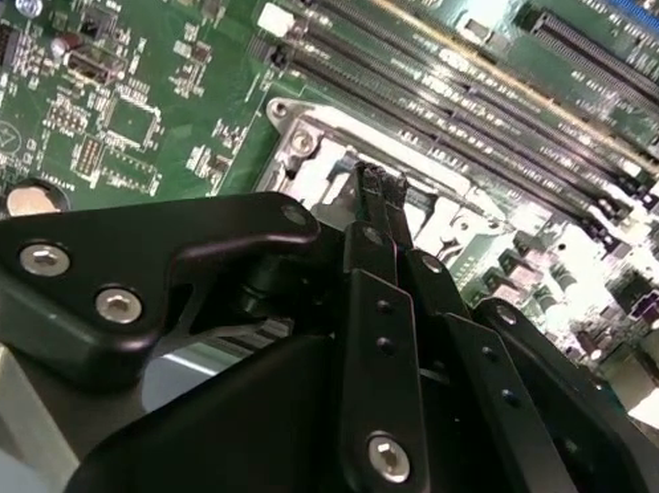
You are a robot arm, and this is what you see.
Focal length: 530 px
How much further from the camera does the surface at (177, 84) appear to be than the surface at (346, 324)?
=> about 9.3cm
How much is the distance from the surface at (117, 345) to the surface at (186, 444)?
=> about 1.6cm
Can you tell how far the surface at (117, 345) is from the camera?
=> about 6.8cm
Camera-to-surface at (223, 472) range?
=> about 6.3cm
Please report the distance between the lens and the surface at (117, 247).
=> about 8.2cm
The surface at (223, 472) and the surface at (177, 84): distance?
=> about 15.0cm
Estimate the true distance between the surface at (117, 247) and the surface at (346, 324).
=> about 3.8cm
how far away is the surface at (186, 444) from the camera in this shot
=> about 6.4cm
